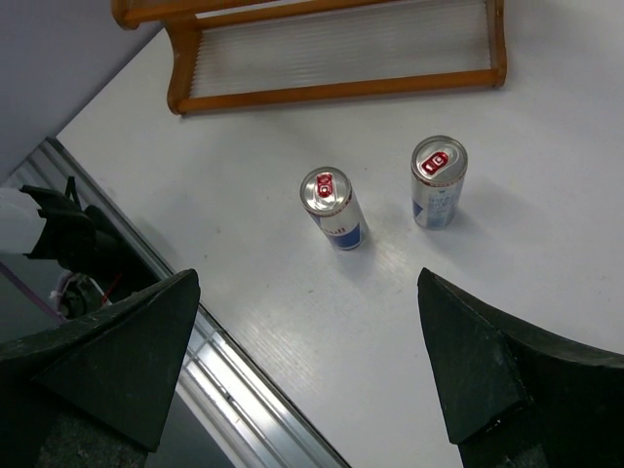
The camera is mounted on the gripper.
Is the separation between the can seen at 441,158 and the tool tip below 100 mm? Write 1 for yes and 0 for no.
0
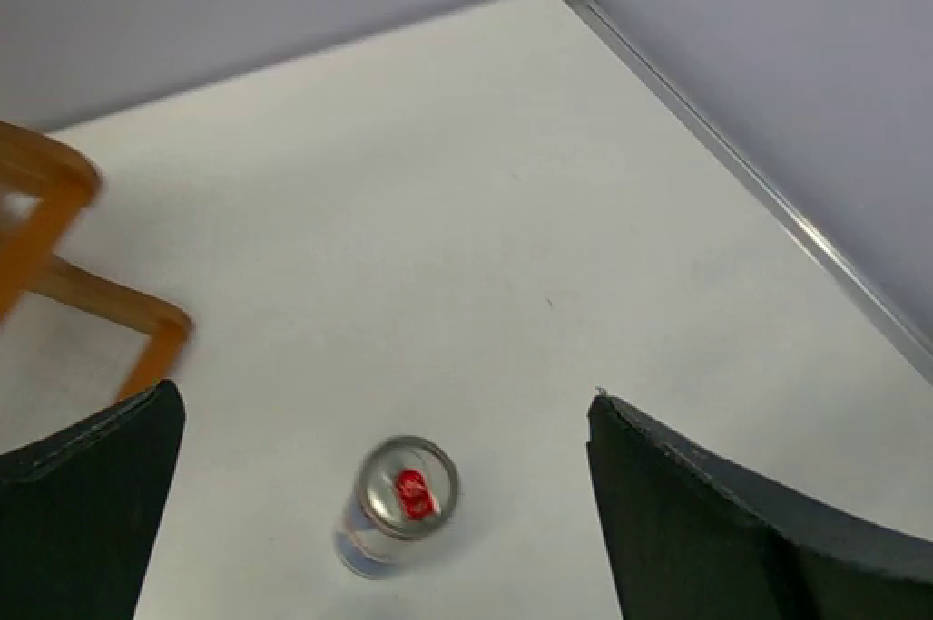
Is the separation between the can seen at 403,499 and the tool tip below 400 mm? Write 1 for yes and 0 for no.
1
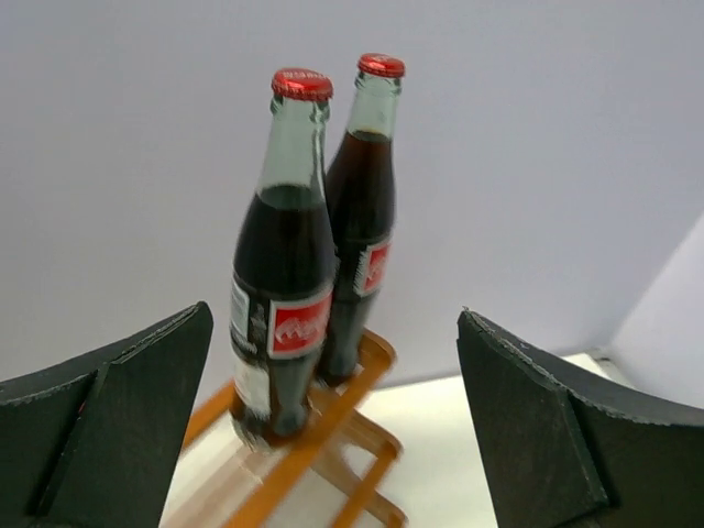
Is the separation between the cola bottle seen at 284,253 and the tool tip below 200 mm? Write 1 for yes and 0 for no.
1
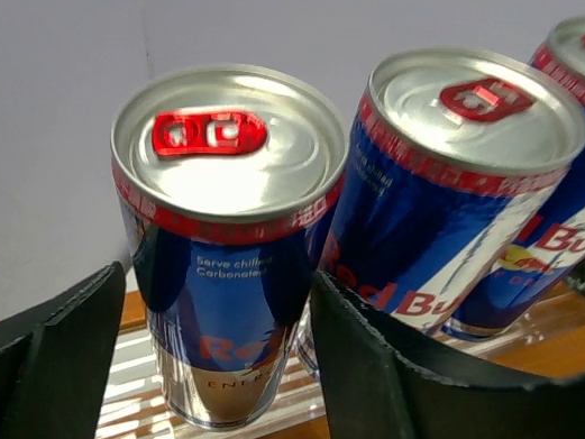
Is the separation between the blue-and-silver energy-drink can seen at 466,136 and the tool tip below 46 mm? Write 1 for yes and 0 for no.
0
